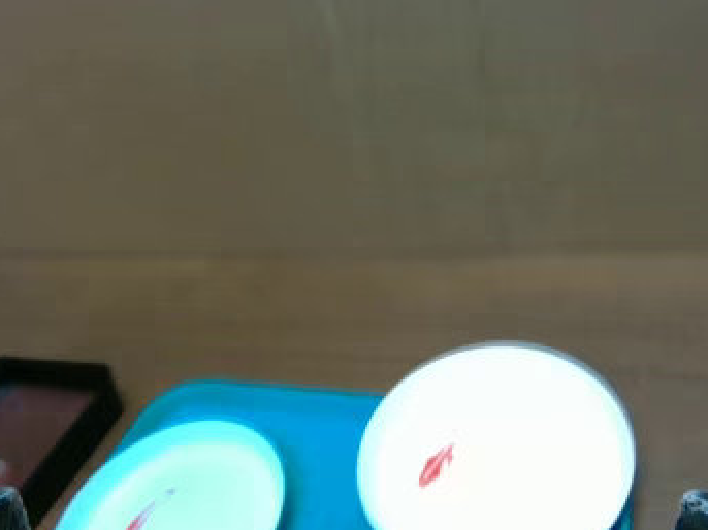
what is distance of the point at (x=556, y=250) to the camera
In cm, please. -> 67.8 cm
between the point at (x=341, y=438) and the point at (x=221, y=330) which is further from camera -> The point at (x=221, y=330)
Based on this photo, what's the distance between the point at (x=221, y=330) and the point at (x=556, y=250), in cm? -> 35.6 cm
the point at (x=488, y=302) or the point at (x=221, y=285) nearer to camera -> The point at (x=488, y=302)
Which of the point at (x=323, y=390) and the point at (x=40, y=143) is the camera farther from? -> The point at (x=40, y=143)
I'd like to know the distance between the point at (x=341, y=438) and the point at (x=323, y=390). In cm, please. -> 4.9 cm
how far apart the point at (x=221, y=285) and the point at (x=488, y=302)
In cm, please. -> 32.0 cm
